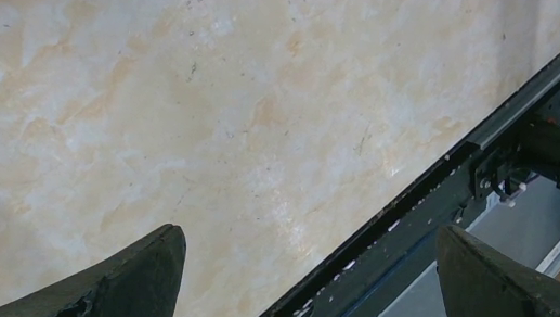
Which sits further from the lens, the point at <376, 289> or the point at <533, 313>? The point at <376, 289>.
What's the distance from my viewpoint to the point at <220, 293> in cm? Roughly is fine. 37 centimetres.
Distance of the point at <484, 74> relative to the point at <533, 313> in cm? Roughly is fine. 43 centimetres.
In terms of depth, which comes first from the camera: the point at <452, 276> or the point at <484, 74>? The point at <452, 276>.
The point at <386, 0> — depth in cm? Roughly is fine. 34 centimetres.
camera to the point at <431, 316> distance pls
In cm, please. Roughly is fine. 64 centimetres.
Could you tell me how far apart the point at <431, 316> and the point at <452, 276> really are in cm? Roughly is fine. 57 centimetres.
